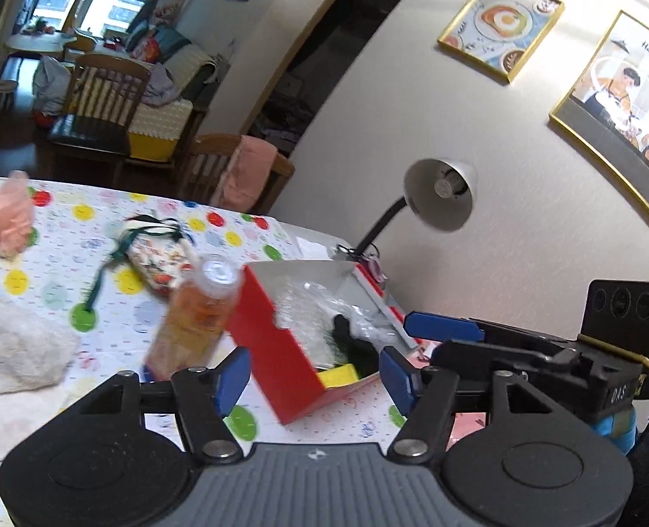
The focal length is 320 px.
range to the spot at (404,248): 949 mm
measured distance the spot at (354,402) to the spot at (156,338): 344 mm
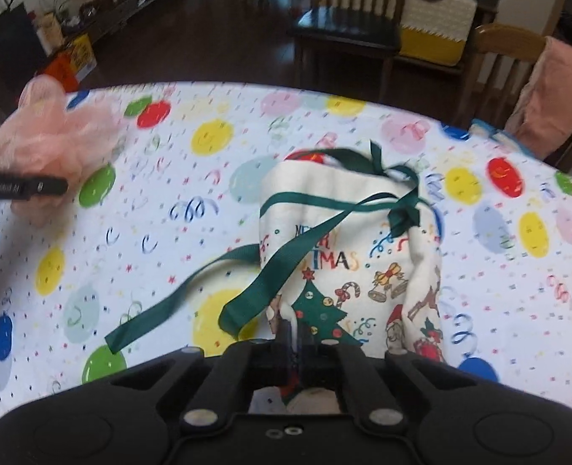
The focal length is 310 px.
range to the spot at (405,47): 1294 mm
measured distance the spot at (256,45) to the spot at (426,163): 1999 mm
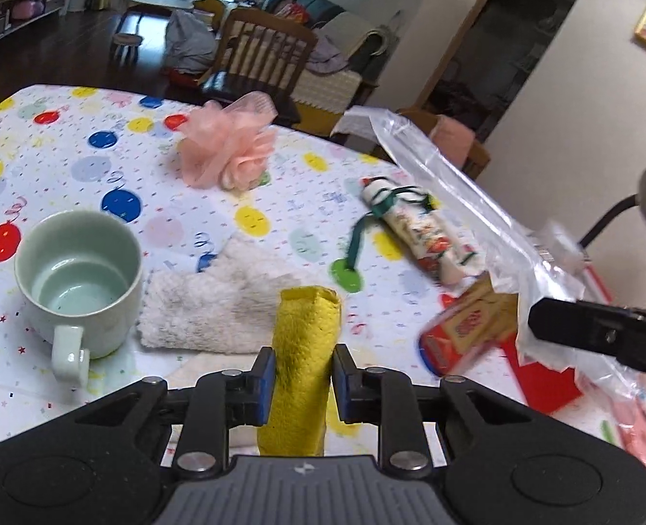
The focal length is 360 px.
range to the spot at (310,370): 135 mm
measured distance the spot at (185,59) to the spot at (146,250): 2301 mm
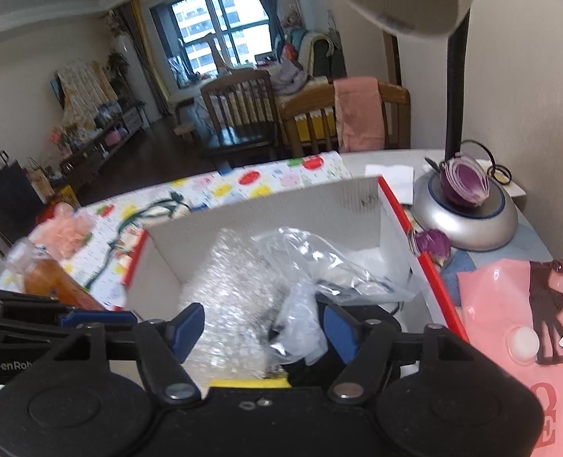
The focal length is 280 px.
range to the spot at (407,192): 420 mm
measured distance the spot at (476,106) to the spot at (273,101): 1380 mm
